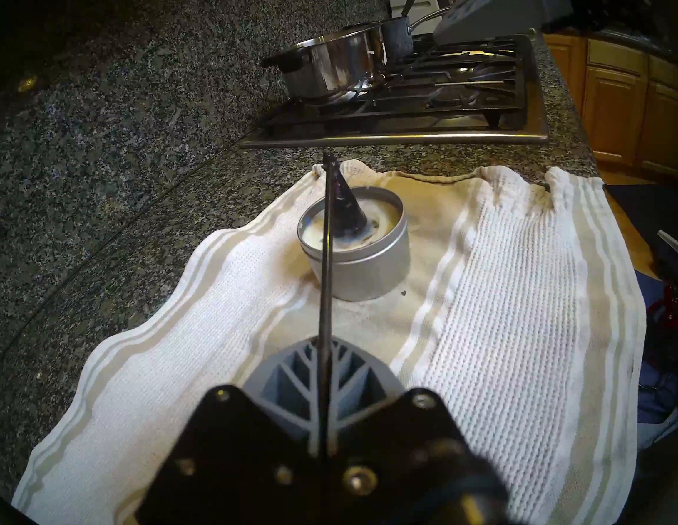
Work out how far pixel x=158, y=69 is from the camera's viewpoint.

41.5 cm

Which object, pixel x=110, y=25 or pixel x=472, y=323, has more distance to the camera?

pixel x=110, y=25

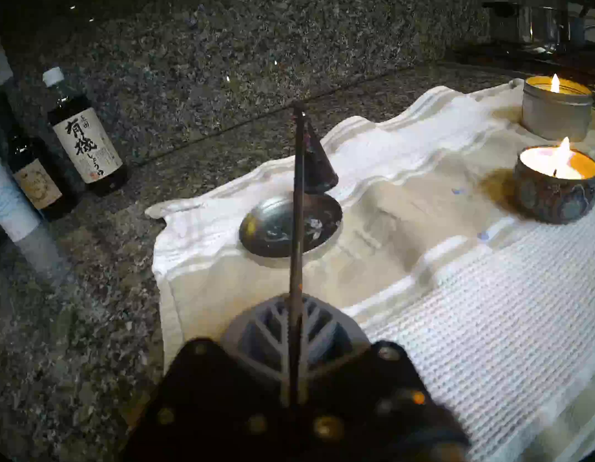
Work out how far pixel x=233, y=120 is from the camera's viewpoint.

51.1 cm

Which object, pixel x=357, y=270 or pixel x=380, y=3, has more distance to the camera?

pixel x=380, y=3

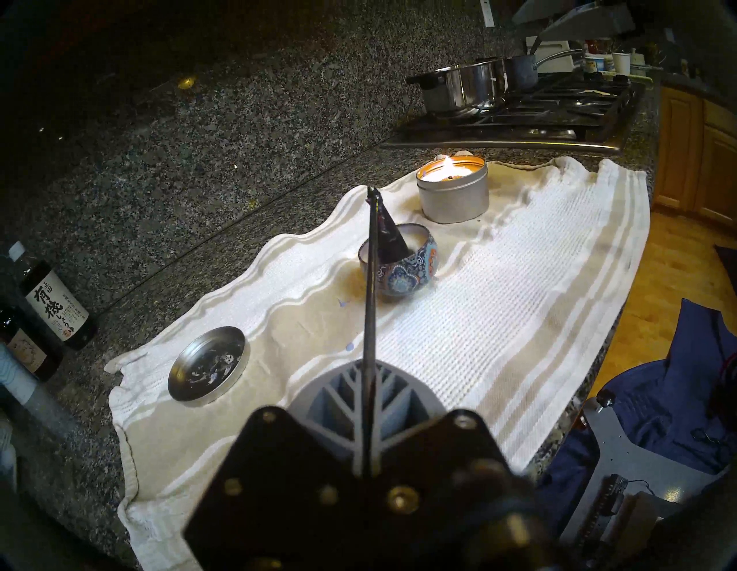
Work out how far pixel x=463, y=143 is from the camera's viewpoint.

51.8 cm

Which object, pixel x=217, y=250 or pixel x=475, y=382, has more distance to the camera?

pixel x=217, y=250

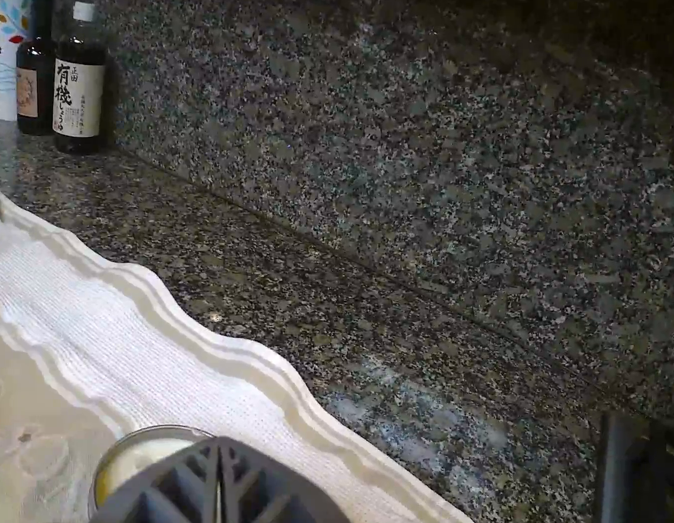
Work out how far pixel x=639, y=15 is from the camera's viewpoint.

42.9 cm

